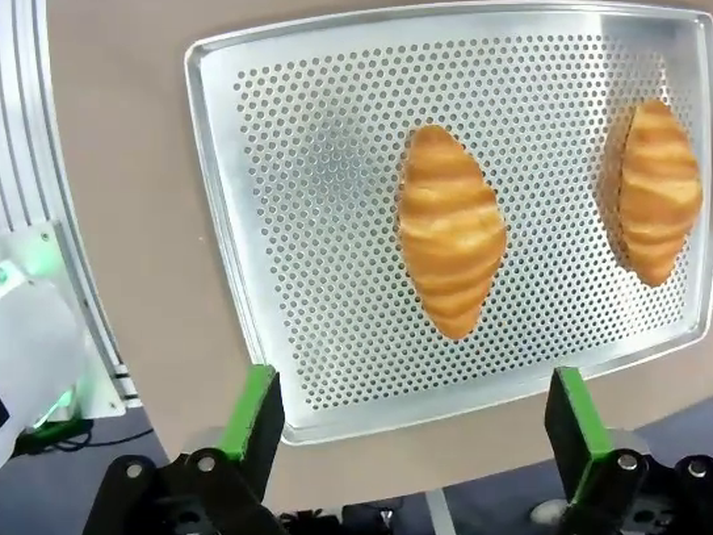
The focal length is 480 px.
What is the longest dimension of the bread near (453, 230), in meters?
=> 0.130 meters
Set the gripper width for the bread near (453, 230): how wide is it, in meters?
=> 0.064 meters
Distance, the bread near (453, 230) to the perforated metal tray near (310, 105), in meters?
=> 0.122 meters
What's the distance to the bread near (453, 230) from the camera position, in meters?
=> 0.285 meters
